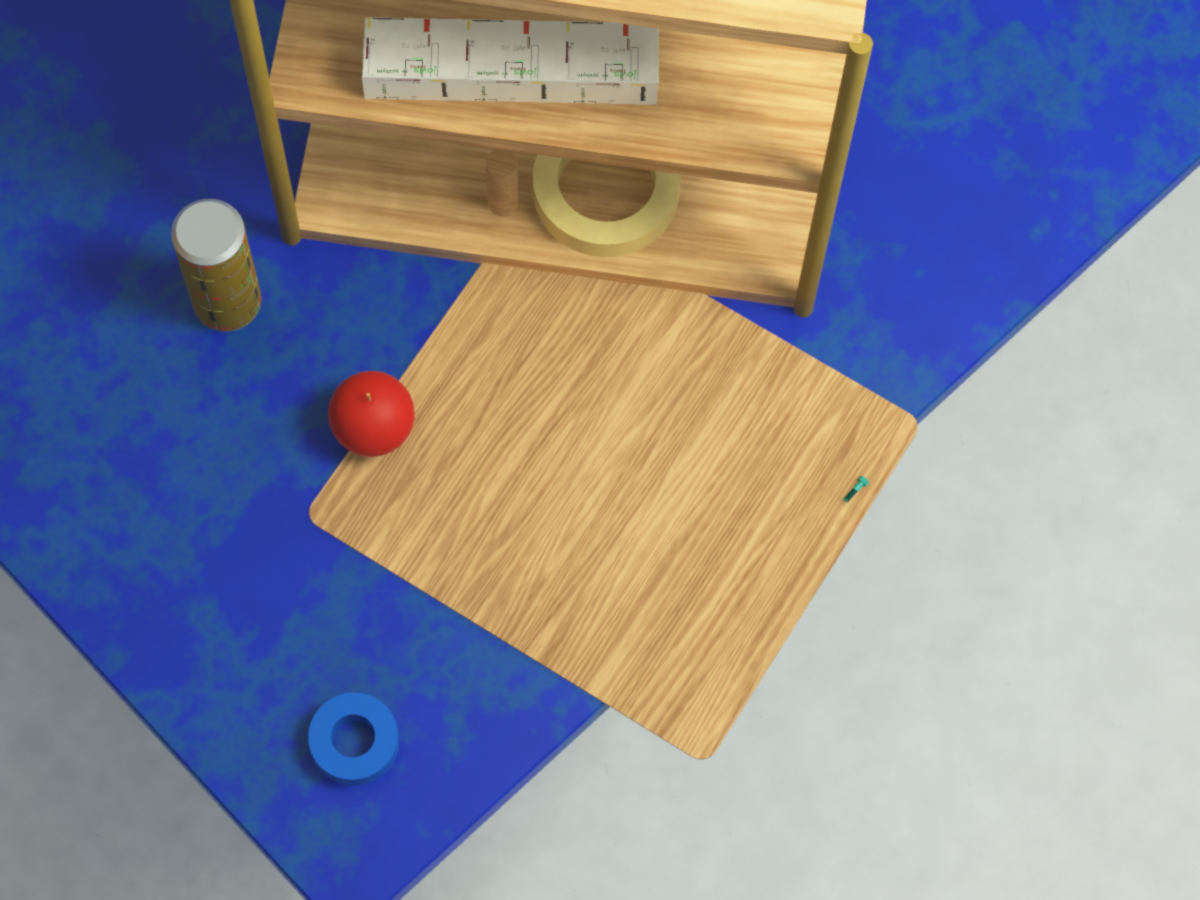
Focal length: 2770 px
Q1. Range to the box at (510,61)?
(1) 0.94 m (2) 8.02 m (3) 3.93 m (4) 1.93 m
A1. (4) 1.93 m

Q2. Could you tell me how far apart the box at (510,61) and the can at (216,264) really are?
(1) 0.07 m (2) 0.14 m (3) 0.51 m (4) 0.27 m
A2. (4) 0.27 m

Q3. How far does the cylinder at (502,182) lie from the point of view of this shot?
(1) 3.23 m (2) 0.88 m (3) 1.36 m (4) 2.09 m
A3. (4) 2.09 m

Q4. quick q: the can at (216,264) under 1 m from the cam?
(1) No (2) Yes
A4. (1) No

